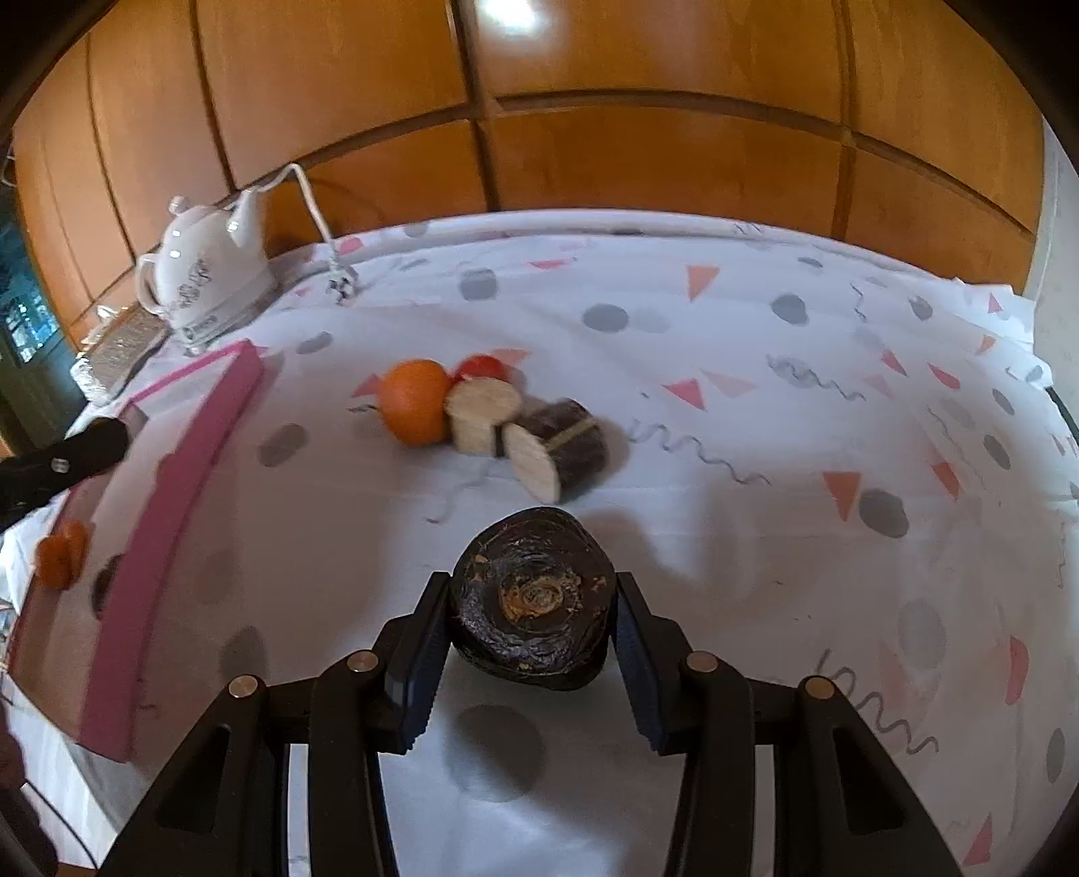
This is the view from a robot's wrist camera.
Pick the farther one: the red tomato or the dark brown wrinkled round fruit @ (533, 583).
The red tomato
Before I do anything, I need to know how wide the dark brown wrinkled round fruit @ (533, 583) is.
42 millimetres
